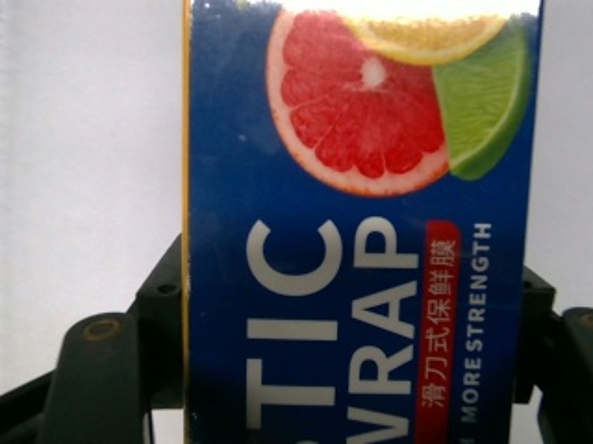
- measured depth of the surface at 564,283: 0.188 m.
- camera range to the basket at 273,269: Basket not visible.
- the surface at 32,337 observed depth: 0.202 m.
